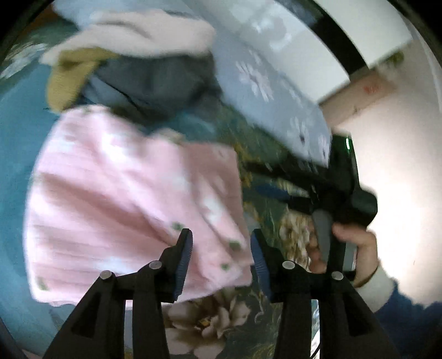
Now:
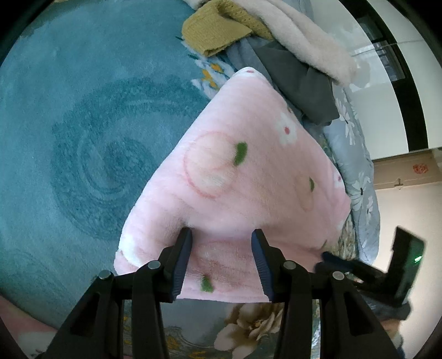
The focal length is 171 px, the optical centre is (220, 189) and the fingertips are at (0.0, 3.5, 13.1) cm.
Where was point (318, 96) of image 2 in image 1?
[167, 83]
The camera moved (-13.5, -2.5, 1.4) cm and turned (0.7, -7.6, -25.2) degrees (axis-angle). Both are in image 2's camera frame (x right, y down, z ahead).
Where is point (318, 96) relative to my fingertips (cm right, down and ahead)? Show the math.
In image 1: (167, 83)
Lens distortion: too large to triangulate
Depth by eye: about 22.2 cm
Right of the camera: about 16.6 cm
Down from the camera: about -15.7 cm
Offset = (right, down, depth) - fingertips = (16.6, -15.7, 22.2) - (0.0, 3.5, 13.1) = (16.6, -19.2, 9.1) cm
Would closing now pinch that exact spot? no
